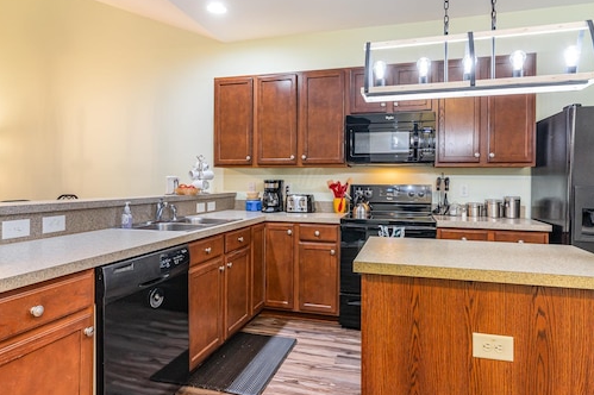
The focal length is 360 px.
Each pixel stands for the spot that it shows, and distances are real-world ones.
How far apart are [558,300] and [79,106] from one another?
5564 mm

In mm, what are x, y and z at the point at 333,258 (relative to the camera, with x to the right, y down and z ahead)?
(332, 543, 3287)

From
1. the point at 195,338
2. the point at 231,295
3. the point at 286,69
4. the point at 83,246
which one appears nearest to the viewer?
the point at 83,246

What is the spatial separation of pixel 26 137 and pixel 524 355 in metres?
6.14

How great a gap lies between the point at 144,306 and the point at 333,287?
180cm

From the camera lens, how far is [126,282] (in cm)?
178

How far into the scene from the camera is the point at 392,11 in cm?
328

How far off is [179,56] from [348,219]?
2.92 m

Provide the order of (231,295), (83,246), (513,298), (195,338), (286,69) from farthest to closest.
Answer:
(286,69) > (231,295) > (195,338) > (83,246) > (513,298)

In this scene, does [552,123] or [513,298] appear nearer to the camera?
[513,298]

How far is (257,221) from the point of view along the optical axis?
331cm

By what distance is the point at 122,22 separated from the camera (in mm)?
4649

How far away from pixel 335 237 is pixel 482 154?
1.50 meters

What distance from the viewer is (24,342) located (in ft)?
4.42

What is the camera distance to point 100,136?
15.9 ft

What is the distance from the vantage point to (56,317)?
4.81ft

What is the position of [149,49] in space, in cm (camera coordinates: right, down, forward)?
(-187, -188, 454)

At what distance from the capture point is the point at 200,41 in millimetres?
4275

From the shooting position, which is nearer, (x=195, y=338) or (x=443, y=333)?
(x=443, y=333)

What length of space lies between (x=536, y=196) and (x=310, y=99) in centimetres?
226

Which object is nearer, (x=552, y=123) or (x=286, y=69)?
(x=552, y=123)

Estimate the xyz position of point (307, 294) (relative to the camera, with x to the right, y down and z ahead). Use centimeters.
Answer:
(10, 88, 337)

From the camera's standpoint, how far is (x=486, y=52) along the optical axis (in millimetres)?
3291
